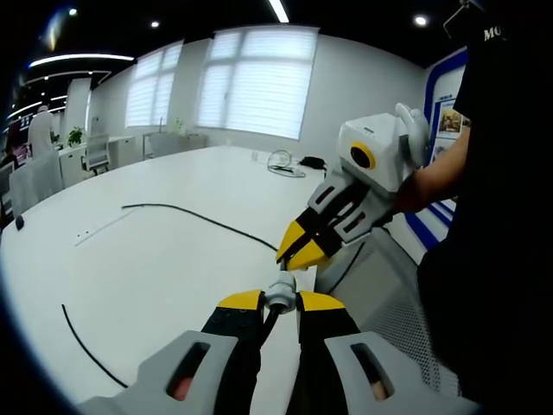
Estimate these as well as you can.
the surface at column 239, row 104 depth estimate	235.0 cm
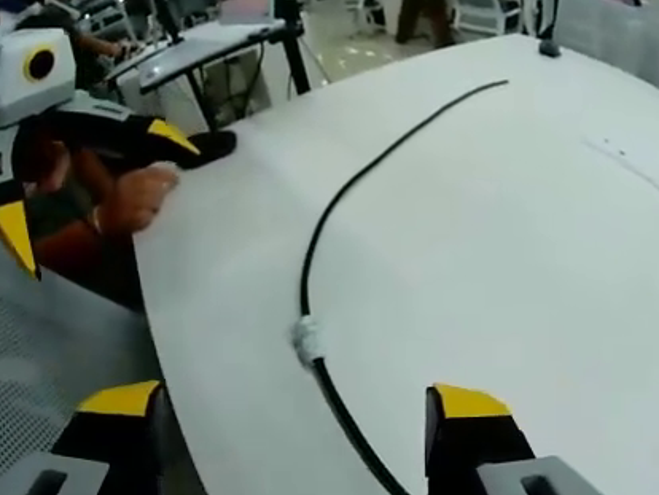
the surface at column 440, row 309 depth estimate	24.5 cm
